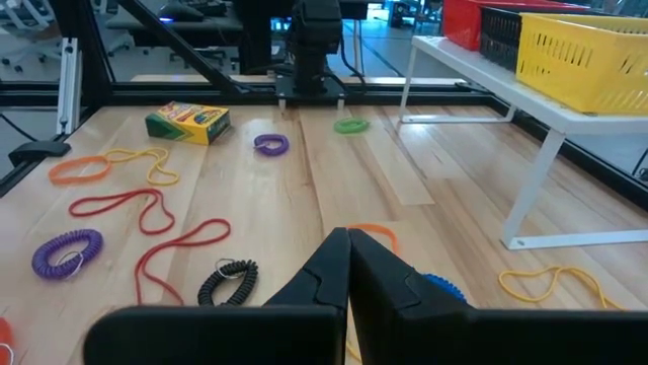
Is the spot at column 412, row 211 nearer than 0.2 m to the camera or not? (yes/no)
no
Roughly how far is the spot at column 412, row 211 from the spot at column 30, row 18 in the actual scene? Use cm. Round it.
Best guess: 451 cm.
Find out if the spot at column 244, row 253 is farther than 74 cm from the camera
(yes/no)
no
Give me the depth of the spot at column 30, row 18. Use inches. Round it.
128 in, roughly.
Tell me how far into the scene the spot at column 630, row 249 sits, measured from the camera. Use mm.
About 330 mm.
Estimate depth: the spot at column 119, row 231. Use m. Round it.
That's 0.31 m.
